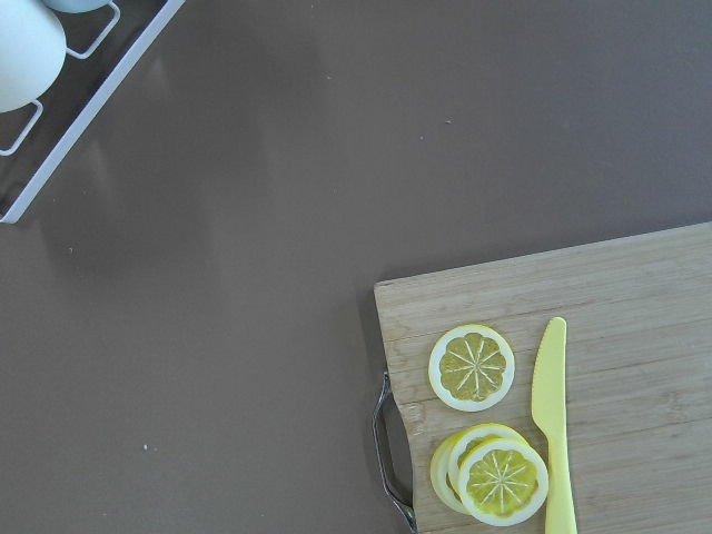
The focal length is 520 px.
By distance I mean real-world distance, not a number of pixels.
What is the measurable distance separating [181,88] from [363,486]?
1.033 ft

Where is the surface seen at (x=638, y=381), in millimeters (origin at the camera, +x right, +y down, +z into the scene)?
(191, 75, 350)

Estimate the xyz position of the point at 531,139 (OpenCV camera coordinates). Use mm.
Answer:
(124, -93, 367)

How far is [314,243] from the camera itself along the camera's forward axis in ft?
1.217

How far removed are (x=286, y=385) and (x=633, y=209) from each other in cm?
27.6

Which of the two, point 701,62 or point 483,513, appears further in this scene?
point 701,62

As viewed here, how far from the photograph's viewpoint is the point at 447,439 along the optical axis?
35.1 cm

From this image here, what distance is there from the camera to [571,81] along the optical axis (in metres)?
0.366

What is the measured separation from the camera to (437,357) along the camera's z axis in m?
0.350

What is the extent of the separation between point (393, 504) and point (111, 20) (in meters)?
0.398

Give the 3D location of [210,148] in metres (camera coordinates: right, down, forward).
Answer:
(-0.105, -0.087, 0.372)

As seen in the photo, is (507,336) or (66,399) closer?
(507,336)

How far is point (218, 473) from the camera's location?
1.229 ft

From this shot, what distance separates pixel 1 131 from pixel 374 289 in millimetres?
293

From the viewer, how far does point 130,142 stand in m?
0.374

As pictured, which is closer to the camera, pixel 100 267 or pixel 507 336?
pixel 507 336

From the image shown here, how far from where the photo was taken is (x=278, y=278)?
372mm

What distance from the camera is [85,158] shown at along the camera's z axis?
375 mm

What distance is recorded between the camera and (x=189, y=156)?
373 mm

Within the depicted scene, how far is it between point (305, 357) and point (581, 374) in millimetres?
191

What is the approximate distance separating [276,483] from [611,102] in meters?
0.362
